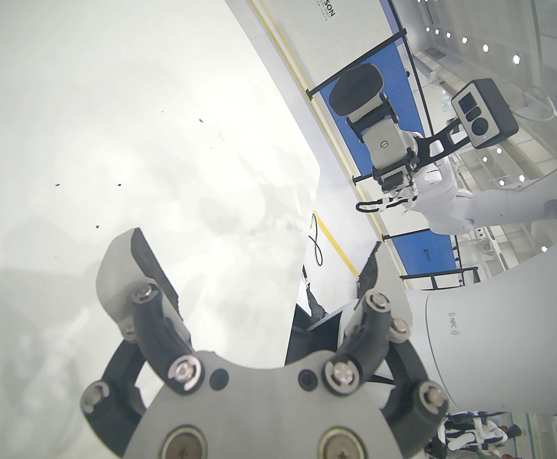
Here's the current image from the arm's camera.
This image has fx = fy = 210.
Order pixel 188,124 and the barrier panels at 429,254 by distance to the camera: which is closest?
pixel 188,124
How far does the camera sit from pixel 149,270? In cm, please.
8.5
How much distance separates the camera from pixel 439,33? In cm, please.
433.8
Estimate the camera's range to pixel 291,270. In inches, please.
16.7
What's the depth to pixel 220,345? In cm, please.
25.3
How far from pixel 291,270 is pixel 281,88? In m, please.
2.466
